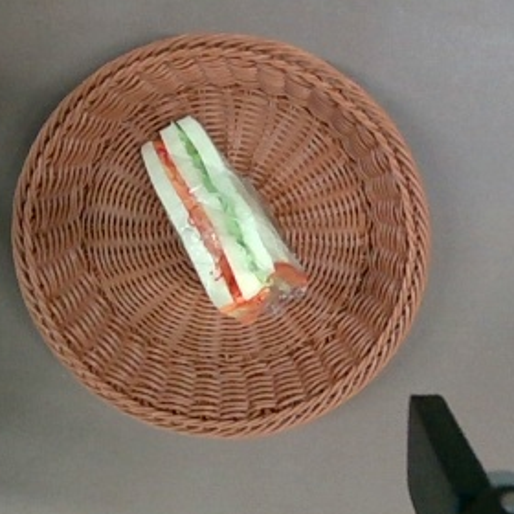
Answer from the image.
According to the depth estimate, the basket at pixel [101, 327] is 54.4 centimetres from the camera.
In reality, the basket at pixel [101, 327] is 29.3 centimetres wide.
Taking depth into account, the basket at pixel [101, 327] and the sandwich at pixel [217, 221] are 16.0 centimetres apart.
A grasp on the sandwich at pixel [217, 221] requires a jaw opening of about 5.5 centimetres.
